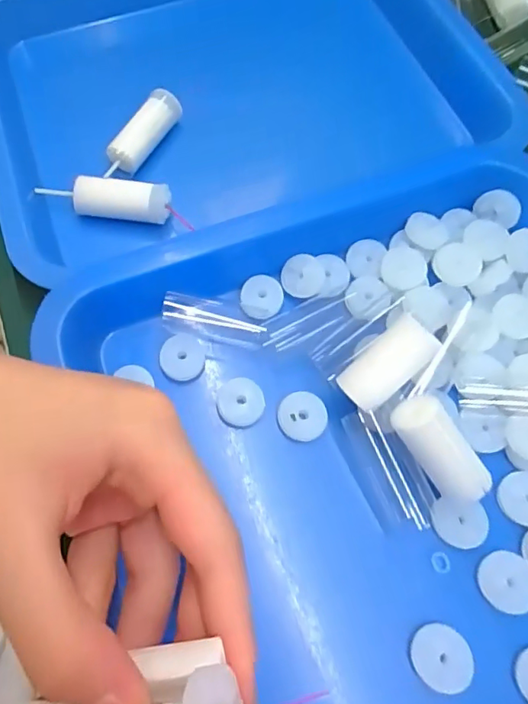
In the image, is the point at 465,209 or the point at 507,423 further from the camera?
the point at 465,209

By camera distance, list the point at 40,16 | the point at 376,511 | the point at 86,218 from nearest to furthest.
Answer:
the point at 376,511
the point at 86,218
the point at 40,16

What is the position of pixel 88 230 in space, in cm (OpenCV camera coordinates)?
(-9.3, -6.4, 26.1)

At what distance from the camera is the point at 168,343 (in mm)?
240

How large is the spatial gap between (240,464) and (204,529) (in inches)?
3.78

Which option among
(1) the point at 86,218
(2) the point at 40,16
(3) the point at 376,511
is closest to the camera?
(3) the point at 376,511

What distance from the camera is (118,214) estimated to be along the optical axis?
264mm

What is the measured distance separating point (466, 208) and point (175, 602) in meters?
0.233

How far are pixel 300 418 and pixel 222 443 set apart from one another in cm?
3.7

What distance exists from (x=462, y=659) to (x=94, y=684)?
0.148 meters

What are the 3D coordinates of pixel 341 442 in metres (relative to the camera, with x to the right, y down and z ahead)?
(0.032, 0.038, 0.241)

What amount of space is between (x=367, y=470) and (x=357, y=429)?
0.018 metres

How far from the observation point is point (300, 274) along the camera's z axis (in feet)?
0.843

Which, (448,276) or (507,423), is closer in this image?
(507,423)

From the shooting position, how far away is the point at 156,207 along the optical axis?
263 mm

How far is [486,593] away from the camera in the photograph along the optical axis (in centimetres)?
22.8

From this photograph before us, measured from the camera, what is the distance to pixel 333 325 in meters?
0.261

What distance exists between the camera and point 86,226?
0.262m

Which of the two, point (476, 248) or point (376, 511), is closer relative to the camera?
point (376, 511)

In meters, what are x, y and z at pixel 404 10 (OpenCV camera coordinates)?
(0.091, -0.225, 0.335)

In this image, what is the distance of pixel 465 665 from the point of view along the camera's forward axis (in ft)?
0.707

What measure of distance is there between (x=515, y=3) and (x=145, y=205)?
10.68 inches

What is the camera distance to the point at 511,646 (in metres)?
0.223
